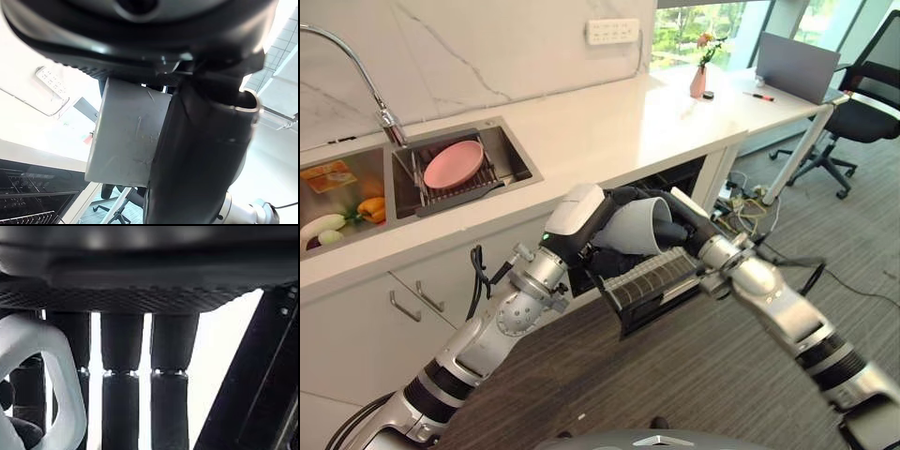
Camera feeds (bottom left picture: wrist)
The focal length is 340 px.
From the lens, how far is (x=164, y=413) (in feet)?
0.463

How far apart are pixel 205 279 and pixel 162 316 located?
5.4 centimetres

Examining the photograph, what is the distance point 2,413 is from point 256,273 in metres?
0.060

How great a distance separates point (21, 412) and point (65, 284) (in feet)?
0.299

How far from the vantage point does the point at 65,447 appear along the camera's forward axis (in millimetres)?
110

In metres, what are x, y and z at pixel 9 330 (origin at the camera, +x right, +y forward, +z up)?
(-0.039, 0.092, 0.002)

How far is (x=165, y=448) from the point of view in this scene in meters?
0.141

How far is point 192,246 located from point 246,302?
0.393m

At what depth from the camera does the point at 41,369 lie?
0.139 metres

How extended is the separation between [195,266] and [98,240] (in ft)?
0.059

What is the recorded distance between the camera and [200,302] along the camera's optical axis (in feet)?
0.310

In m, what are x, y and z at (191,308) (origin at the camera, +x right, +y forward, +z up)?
(0.012, 0.102, 0.008)

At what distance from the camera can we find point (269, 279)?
0.068 m

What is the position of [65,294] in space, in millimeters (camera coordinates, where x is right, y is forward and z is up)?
(-22, 89, 11)

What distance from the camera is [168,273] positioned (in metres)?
0.064

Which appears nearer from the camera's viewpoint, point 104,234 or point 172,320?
point 104,234

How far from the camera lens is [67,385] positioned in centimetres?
10.8

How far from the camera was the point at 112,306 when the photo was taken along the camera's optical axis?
9.7 cm

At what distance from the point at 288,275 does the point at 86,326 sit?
0.239ft
